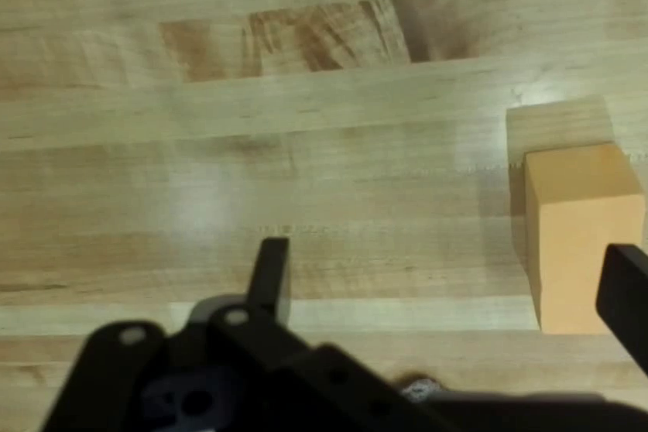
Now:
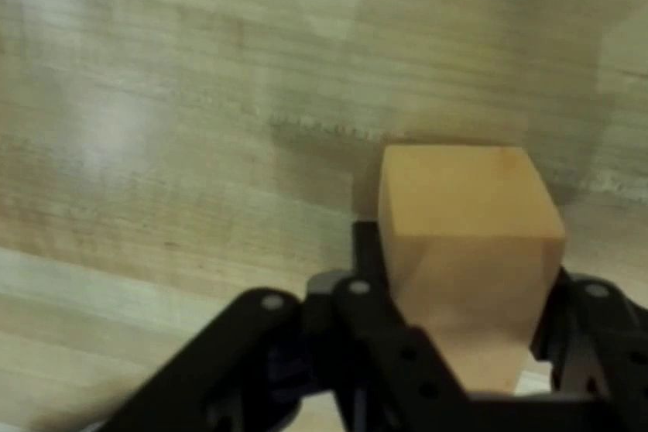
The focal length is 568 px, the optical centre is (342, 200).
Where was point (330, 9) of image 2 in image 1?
[495, 101]
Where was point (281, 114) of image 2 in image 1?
[473, 167]
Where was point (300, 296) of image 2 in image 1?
[503, 281]
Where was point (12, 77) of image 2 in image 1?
[303, 190]
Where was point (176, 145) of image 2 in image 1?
[407, 203]
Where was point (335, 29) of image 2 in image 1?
[500, 110]
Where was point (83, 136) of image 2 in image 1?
[347, 214]
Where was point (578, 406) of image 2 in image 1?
on the gripper
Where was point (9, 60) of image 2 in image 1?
[301, 181]
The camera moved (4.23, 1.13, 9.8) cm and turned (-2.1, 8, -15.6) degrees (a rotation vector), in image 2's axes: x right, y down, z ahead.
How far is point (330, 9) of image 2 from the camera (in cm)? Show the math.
In image 1: (495, 101)
Lens distortion: small
Without the rotation = (495, 101) rotated by (2.1, -8, 15.6) degrees = (437, 116)
Shift in x = 437 - 330 = 107 px
Pixels from centre = 437 - 342 = 95 px
Depth = (focal length · move right - pixels from centre · move ahead) / shift = (568 · 4.23 - 95 · 9.8) / 107 = (2402.64 - 931) / 107 = 1471.64 / 107 = 13.8 cm
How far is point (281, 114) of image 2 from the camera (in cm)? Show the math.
In image 1: (473, 167)
Lens distortion: small
Without the rotation = (473, 167) rotated by (2.1, -8, 15.6) degrees = (399, 172)
Shift in x = 399 - 281 = 118 px
Pixels from centre = 399 - 342 = 57 px
Depth = (focal length · move right - pixels from centre · move ahead) / shift = (568 · 4.23 - 57 · 9.8) / 118 = (2402.64 - 558.6) / 118 = 1844.04 / 118 = 15.6 cm
